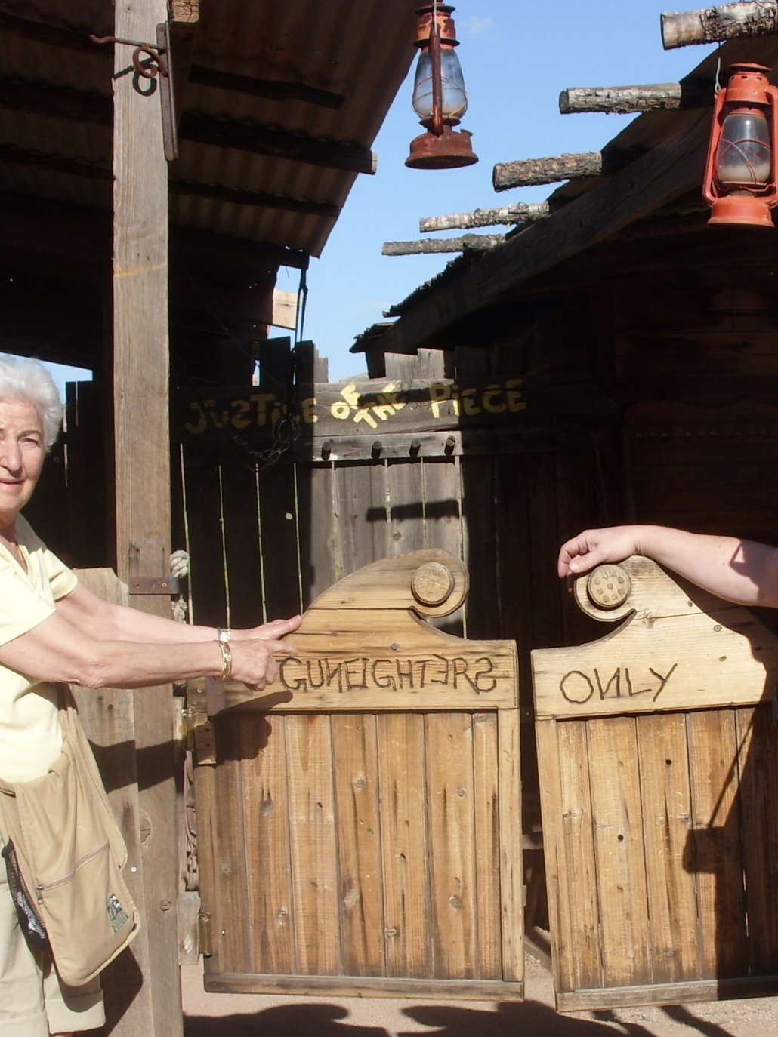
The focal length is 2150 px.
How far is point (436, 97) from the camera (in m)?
3.817
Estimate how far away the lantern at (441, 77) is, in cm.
388.0
